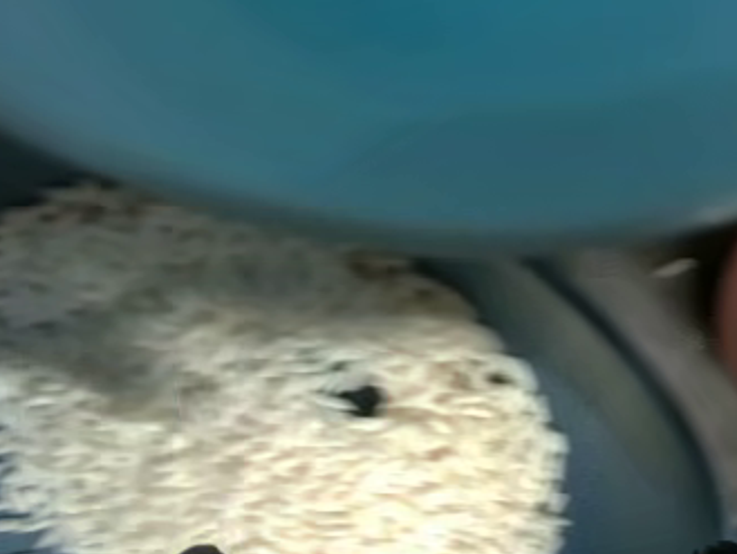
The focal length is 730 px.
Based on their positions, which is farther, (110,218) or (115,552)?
(115,552)

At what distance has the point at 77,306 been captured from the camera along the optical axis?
0.121 m

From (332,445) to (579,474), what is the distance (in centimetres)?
4.8

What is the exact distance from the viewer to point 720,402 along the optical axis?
0.437ft

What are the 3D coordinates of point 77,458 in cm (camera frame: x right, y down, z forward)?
(-4.9, 3.1, 12.9)

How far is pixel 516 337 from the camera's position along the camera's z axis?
0.394 feet

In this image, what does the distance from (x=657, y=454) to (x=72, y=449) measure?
0.106 m

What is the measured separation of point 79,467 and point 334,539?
4.6cm

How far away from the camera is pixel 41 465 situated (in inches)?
5.13

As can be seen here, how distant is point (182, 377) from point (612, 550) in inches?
3.57

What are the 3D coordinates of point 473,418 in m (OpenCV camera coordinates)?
(0.018, 0.024, 0.122)

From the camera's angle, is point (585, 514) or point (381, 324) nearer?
point (381, 324)

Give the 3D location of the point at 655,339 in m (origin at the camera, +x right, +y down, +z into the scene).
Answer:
(0.052, 0.011, 0.126)

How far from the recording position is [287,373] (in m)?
0.117

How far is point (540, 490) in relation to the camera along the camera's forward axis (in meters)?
0.132

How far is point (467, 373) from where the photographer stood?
0.118m

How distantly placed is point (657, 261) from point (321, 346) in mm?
59

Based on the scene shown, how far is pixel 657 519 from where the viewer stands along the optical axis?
5.48 inches

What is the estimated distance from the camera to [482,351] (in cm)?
11.8

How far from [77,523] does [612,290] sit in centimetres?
10.4

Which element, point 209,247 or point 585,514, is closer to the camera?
point 209,247
